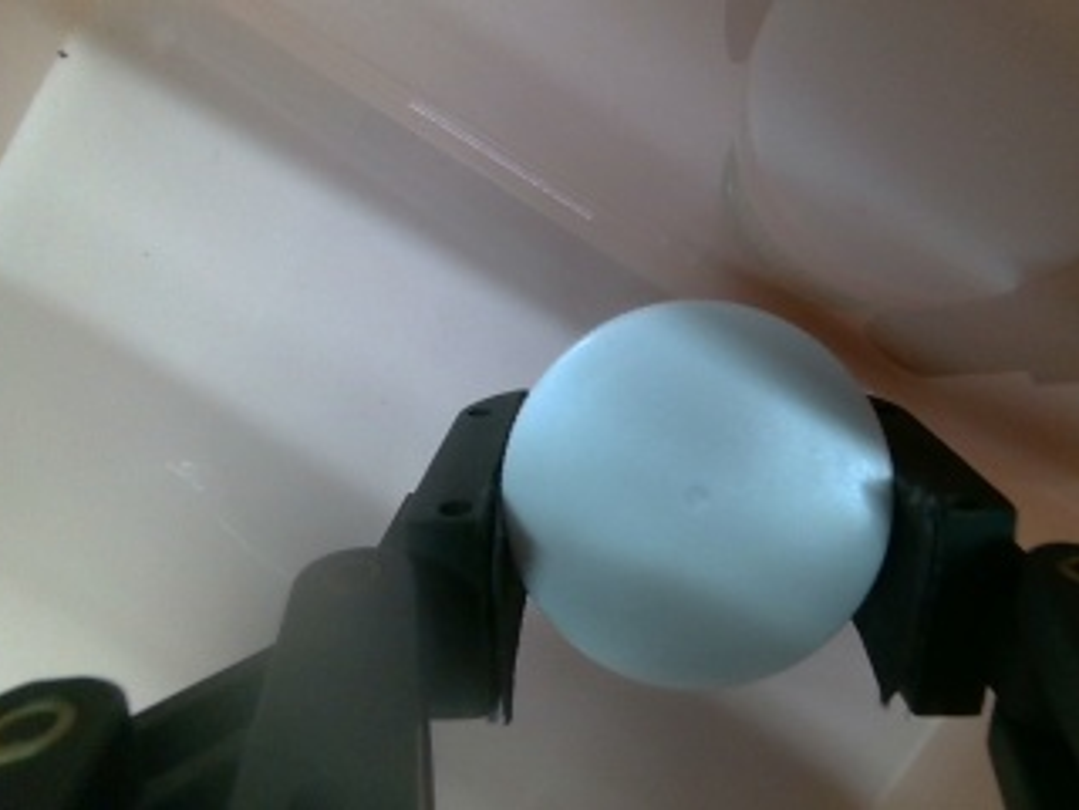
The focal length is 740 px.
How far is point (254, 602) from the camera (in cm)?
13.9
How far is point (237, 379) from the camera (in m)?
0.13
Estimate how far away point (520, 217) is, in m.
0.13
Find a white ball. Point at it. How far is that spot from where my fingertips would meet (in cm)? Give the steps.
Where the fingertips would meet: at (666, 447), depth ≈ 11.2 cm
White ball: at (696, 477), depth ≈ 8.0 cm
Forward = object depth - fingertip depth = 8.0 - 11.2 = -3.2 cm
Right of the fingertips ≈ 0.1 cm
Down from the fingertips ≈ 0.1 cm
Straight-line distance = √(forward² + right² + down²) = √((-3.2)² + 0.1² + 0.1²) = 3.2 cm
